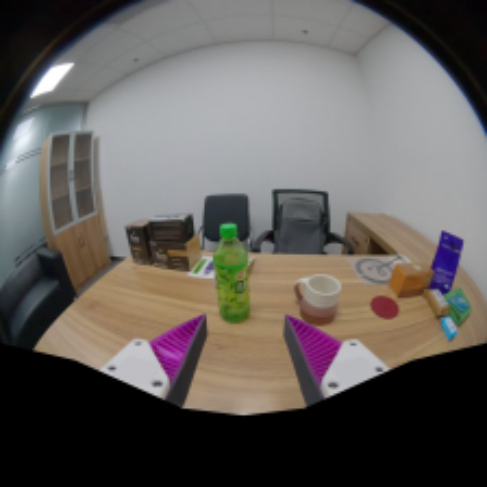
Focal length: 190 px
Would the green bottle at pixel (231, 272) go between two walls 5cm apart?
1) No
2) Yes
1) No
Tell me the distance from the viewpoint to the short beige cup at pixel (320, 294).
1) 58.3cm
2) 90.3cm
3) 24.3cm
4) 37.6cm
4) 37.6cm
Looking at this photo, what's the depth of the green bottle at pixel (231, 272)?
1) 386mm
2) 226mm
1) 386mm
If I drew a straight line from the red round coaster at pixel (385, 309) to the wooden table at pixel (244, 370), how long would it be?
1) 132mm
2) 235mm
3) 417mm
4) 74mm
3) 417mm
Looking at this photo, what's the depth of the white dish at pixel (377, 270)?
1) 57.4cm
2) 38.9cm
1) 57.4cm
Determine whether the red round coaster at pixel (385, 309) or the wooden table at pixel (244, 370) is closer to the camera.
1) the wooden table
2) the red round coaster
1) the wooden table
